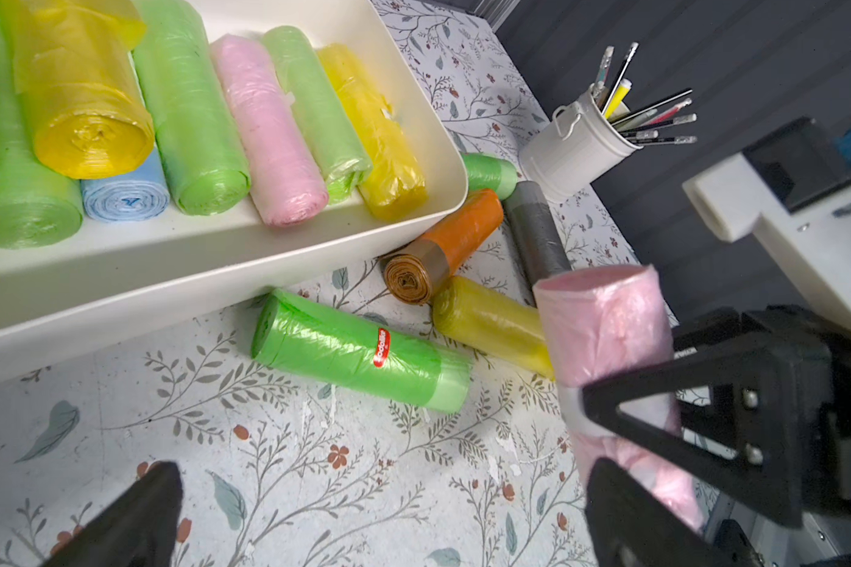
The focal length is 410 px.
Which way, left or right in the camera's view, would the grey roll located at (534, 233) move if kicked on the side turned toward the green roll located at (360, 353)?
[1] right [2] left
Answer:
[1]
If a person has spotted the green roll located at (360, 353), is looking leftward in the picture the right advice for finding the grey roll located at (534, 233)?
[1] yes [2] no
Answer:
[2]
